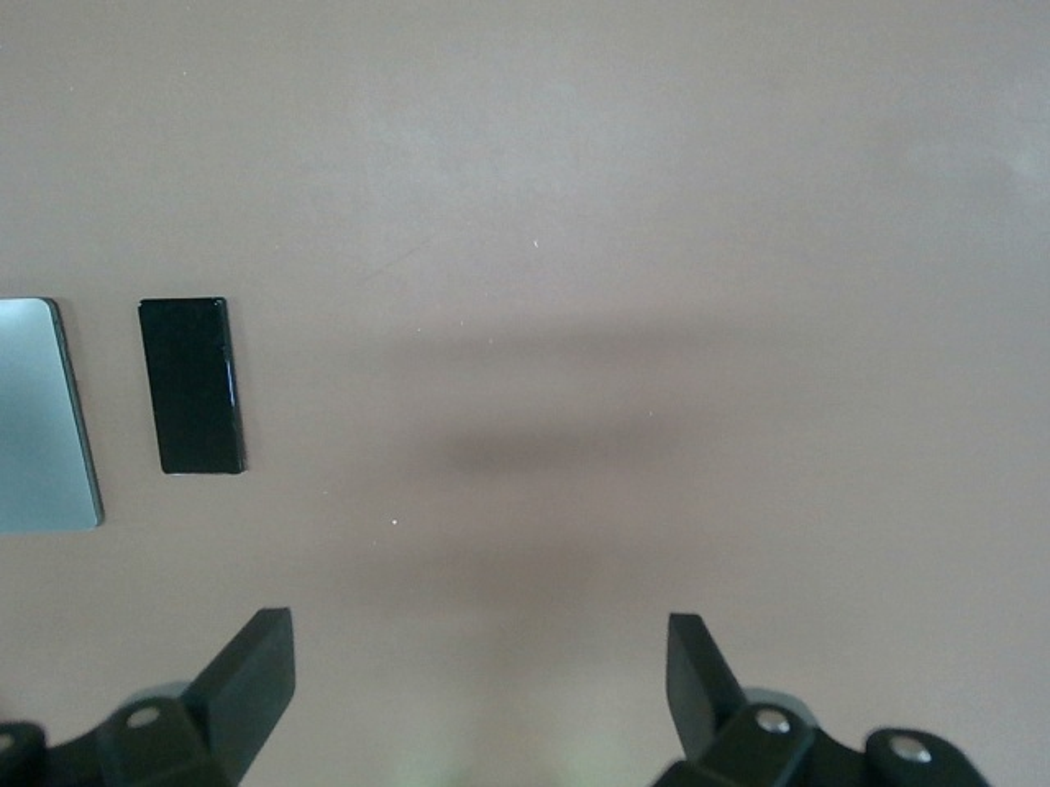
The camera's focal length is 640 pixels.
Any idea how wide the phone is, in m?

0.075 m

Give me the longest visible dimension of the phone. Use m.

0.156 m

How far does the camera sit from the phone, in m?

0.551 m

